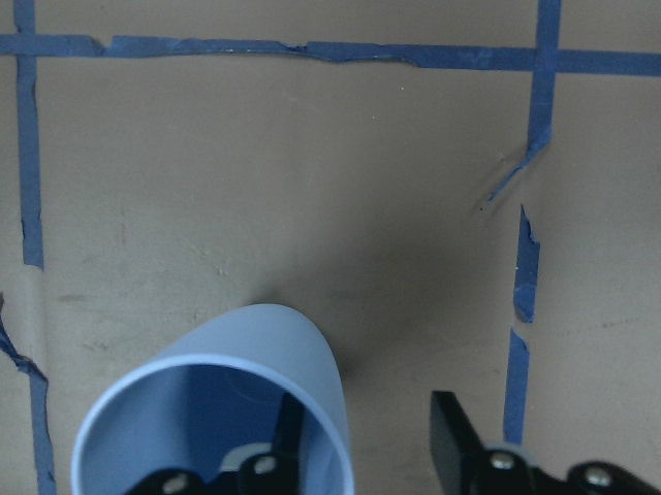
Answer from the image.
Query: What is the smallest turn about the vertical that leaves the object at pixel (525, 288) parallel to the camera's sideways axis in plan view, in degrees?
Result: 88 degrees
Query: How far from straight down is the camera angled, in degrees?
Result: 9 degrees
